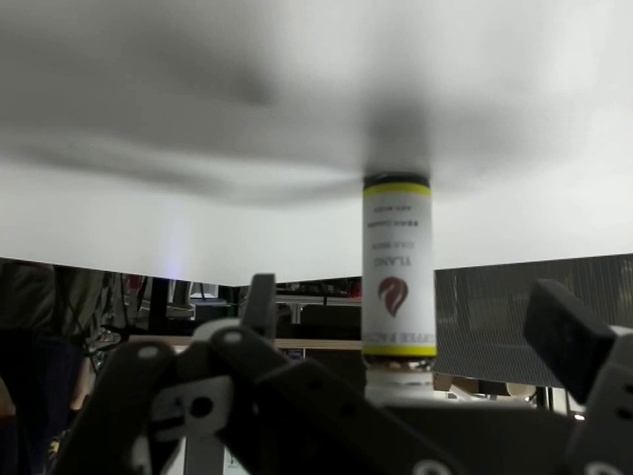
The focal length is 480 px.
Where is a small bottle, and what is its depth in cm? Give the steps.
Pixel: (397, 304)
Edge pixels: (362, 288), (434, 287)
Apparent size = √((434 − 362)² + (288 − 287)²) = 72 px
Real size ≈ 2.4 cm
Distance = focal length × real size ÷ apparent size = 480 × 2.4 ÷ 72 = 16.0 cm
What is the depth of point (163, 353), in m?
0.109
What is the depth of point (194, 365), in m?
0.113
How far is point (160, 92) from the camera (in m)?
0.116
